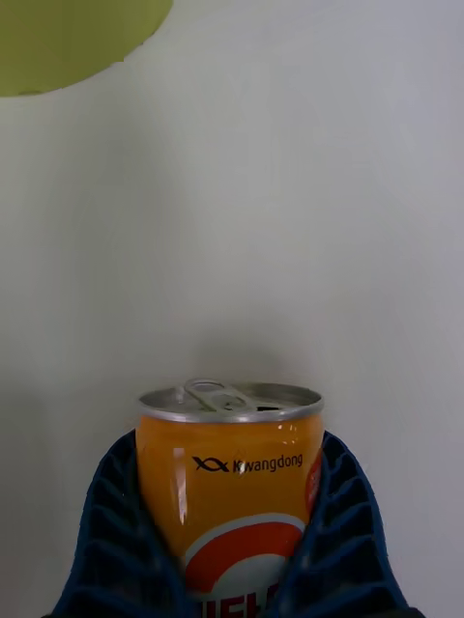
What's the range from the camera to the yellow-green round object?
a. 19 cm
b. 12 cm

b

